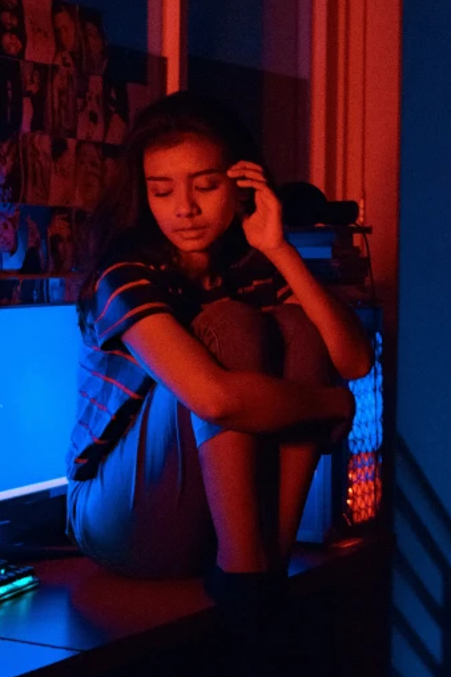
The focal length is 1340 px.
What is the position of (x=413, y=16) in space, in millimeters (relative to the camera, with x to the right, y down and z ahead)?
(477, -819, 3434)

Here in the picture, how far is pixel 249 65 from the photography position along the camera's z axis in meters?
3.39

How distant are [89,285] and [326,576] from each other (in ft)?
2.25

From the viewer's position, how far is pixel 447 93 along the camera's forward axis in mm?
3390

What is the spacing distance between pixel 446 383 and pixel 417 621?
2.00 feet

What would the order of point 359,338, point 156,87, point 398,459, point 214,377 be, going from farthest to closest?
point 398,459 > point 156,87 > point 359,338 > point 214,377

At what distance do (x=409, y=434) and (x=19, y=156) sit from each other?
4.62 ft

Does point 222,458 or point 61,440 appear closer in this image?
point 222,458

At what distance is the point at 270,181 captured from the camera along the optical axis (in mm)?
2364

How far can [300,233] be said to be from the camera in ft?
9.37

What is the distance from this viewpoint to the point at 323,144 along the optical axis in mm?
3484

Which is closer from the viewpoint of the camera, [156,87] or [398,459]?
[156,87]

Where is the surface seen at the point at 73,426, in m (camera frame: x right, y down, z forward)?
(-0.27, 0.16, 2.40)

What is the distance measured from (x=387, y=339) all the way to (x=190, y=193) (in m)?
1.25

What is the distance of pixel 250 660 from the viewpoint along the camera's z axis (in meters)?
2.05

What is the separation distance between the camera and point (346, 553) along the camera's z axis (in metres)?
2.55

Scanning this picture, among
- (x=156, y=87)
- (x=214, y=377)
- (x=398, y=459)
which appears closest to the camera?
(x=214, y=377)

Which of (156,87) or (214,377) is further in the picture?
(156,87)

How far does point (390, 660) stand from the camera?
11.3 ft

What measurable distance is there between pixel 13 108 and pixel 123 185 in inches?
10.4

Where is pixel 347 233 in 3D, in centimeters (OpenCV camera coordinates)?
(26, -22, 287)

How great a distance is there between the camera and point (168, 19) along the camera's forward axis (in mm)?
2967

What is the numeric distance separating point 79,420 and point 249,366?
0.38 m
